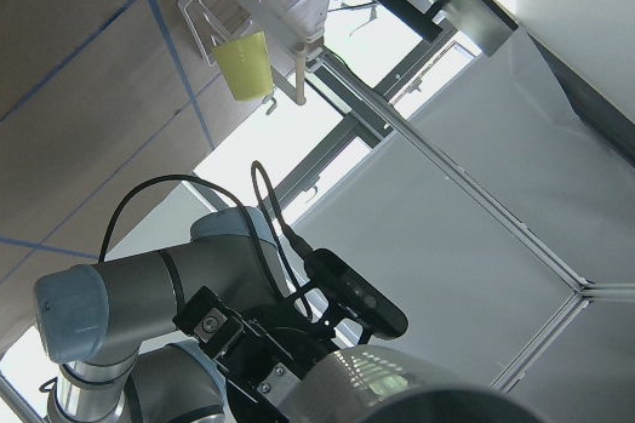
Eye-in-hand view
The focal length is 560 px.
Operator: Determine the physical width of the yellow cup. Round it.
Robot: 6 centimetres
